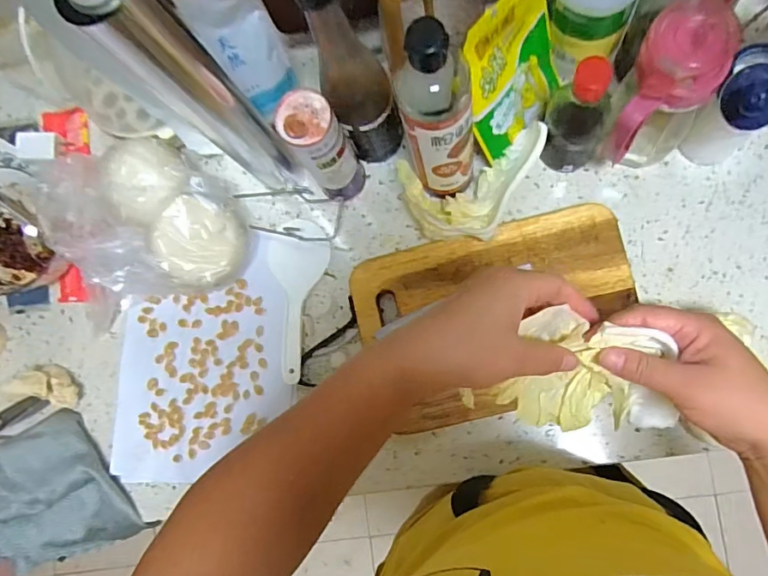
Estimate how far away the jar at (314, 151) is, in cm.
51.8
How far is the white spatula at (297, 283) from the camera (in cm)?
57.2
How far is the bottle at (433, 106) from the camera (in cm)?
46.3
